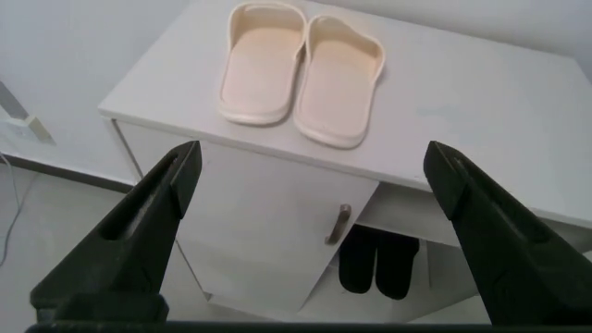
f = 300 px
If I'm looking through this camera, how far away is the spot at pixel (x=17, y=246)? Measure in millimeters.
807 mm
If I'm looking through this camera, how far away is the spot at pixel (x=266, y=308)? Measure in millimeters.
678 mm
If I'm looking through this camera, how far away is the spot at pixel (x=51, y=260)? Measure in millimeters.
794 mm
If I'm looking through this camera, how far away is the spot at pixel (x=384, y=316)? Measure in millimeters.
666 mm
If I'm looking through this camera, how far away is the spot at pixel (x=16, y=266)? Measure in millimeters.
780 mm
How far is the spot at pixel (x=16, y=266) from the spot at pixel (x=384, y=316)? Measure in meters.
0.932 m
